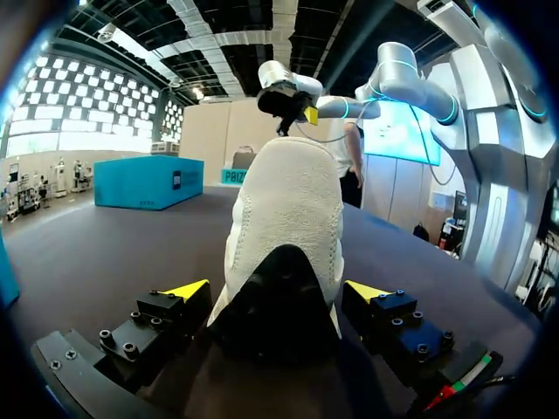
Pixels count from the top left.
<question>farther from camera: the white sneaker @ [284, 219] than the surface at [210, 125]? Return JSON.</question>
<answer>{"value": false}</answer>
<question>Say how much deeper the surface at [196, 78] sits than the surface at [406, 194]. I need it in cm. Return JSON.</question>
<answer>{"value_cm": 251}</answer>
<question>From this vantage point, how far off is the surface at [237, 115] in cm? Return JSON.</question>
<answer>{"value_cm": 227}</answer>
